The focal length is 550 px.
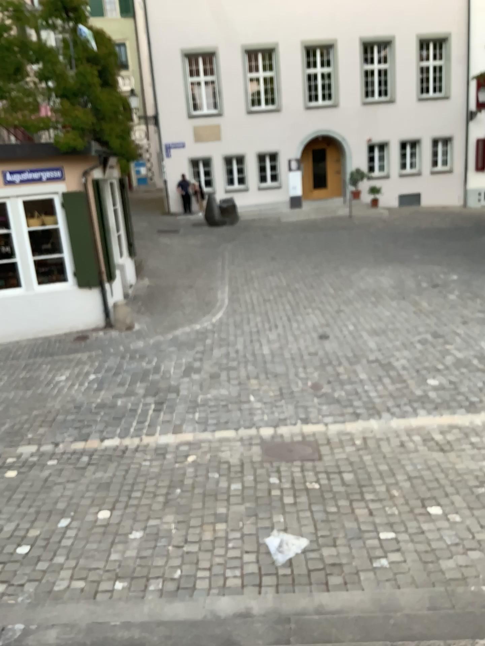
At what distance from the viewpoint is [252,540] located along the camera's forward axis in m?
3.98

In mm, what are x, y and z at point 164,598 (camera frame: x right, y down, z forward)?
(-491, 1716, 3379)

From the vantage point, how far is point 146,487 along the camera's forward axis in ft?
15.5

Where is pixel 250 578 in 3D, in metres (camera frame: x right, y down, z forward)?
(0.04, 1.69, 3.59)

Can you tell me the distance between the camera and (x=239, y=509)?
4355 millimetres

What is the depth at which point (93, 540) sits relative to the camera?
4.10 m

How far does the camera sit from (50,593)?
11.5 ft

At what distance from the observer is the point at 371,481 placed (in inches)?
180

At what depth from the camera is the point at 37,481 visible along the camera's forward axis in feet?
16.1

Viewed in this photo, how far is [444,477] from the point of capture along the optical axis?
4.55 metres

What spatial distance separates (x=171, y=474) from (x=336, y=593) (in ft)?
6.54

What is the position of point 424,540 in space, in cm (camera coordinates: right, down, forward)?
(128, 156, 388)

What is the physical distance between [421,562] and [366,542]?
402 millimetres

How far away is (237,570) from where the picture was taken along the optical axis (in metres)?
3.67
